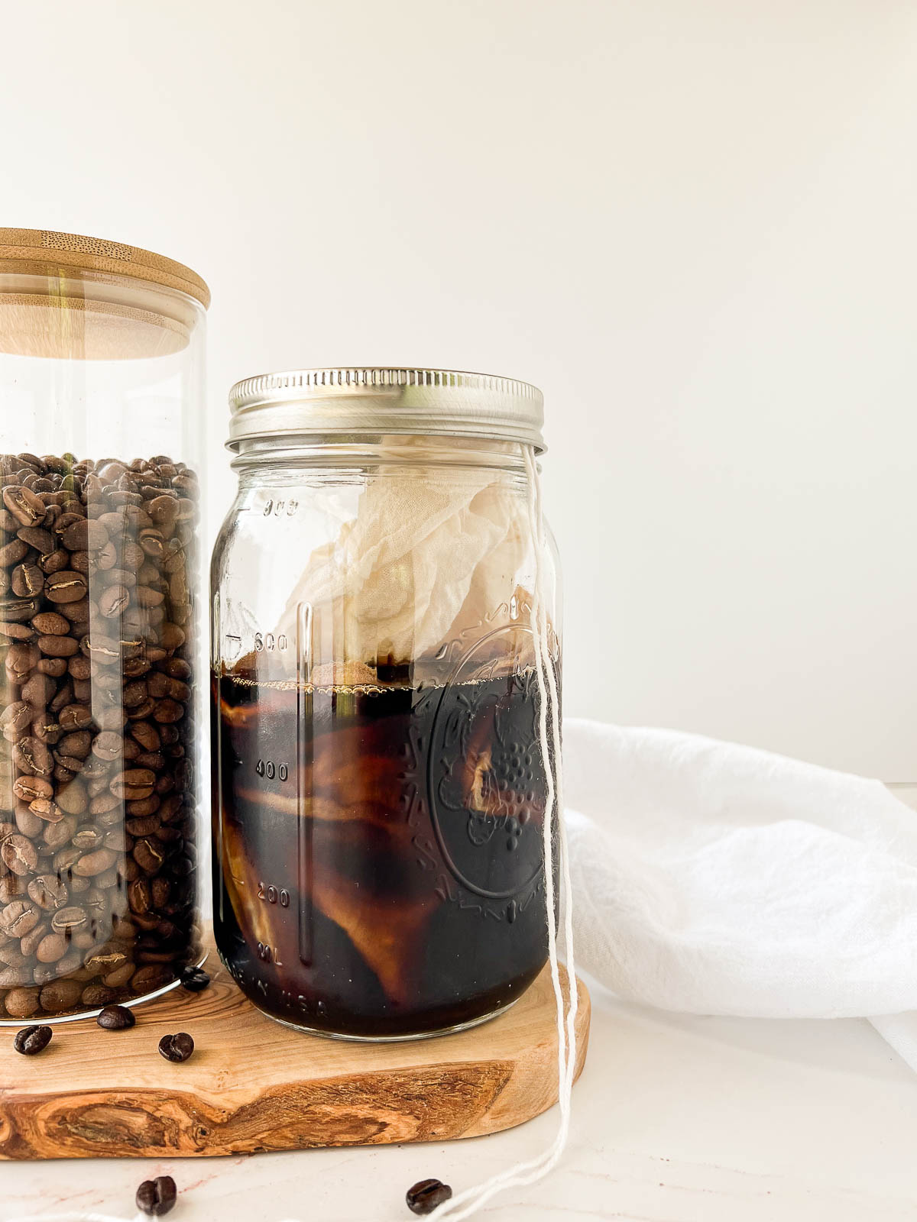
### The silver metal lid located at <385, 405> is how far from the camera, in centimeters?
Roughly 39.9 centimeters from the viewpoint.

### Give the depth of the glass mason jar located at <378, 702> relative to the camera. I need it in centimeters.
About 40.6 centimeters from the camera.

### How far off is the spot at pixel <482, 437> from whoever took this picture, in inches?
About 16.3 inches.

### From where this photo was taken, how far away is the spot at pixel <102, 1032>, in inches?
Maybe 16.8 inches.

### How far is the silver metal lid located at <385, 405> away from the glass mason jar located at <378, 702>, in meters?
My estimate is 0.080 meters.

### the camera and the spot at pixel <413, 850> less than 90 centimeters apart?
Yep.

